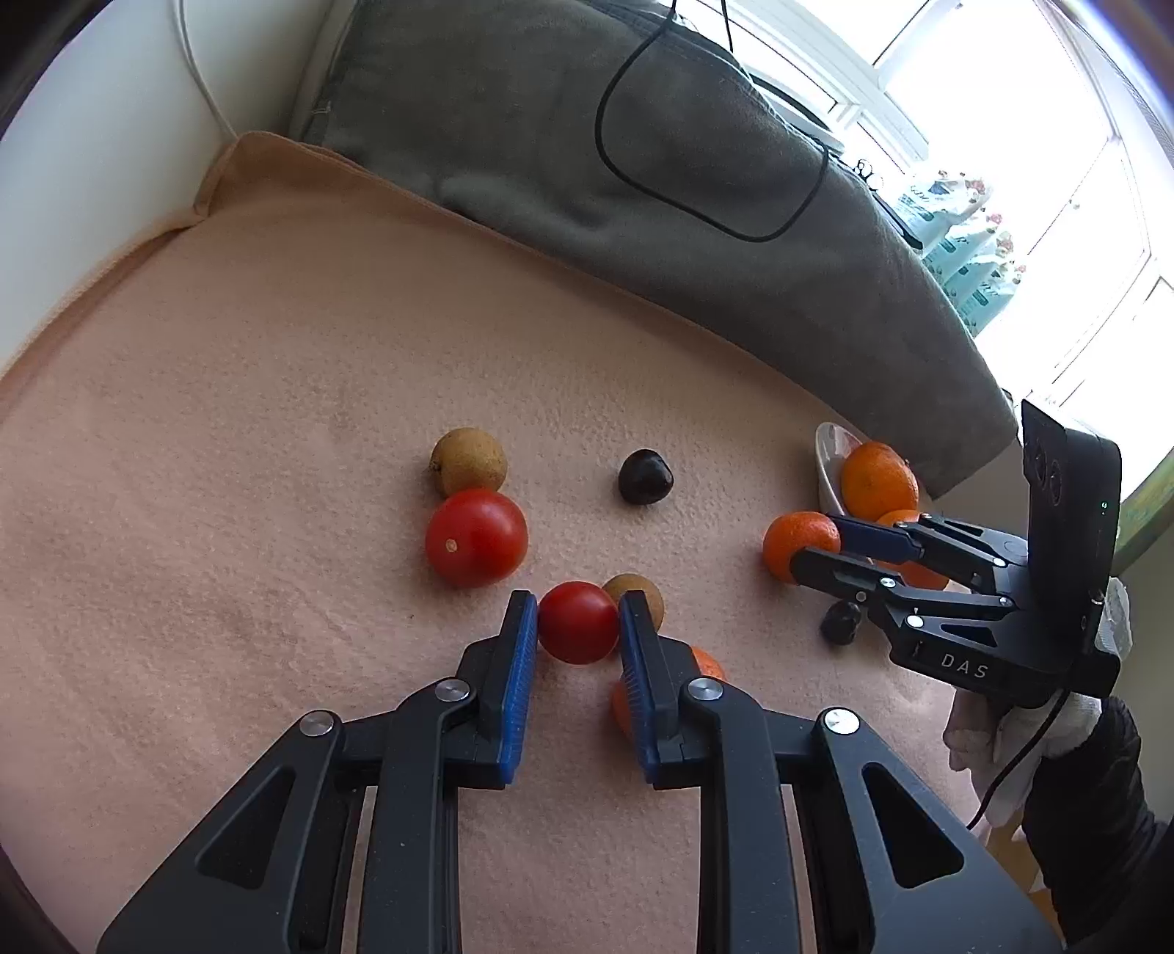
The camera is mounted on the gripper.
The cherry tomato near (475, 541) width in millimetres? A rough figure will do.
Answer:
Roughly 31 mm
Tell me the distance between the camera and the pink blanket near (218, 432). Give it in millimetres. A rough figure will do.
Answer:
Roughly 118 mm
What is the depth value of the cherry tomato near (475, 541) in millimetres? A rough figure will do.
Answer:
Roughly 127 mm
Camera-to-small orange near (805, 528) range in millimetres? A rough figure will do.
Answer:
Roughly 206 mm
